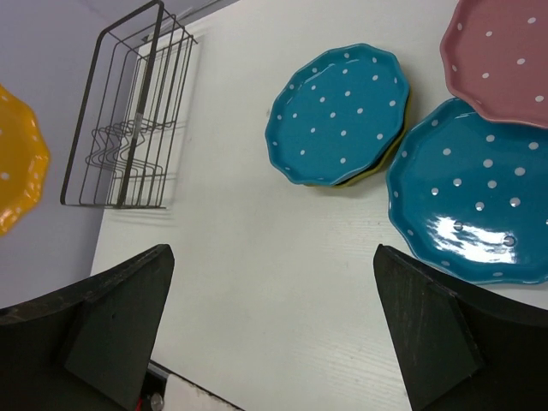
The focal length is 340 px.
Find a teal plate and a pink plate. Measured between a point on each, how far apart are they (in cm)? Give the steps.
Teal plate: at (337, 115), depth ≈ 43.2 cm
Pink plate: at (493, 47), depth ≈ 32.8 cm
Offset in the image plane ≈ 14.0 cm
Depth offset = 43.2 - 32.8 = 10.4 cm
Straight-line distance = √(offset in the image plane² + depth offset²) = √(14.0² + 10.4²) = 17.4 cm
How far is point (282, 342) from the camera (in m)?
0.442
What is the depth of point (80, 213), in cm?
80.8
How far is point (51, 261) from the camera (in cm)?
76.4
